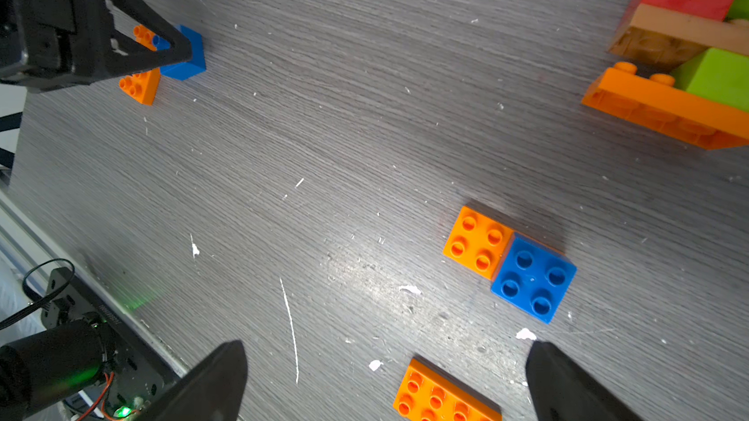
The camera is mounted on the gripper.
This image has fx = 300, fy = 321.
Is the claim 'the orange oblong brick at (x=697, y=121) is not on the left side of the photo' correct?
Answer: yes
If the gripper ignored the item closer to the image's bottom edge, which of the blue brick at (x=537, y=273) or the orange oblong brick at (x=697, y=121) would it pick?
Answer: the orange oblong brick
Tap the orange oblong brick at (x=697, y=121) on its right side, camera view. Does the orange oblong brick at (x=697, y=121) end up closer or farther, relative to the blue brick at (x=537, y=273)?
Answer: closer
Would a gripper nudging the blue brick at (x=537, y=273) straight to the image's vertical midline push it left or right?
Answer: left
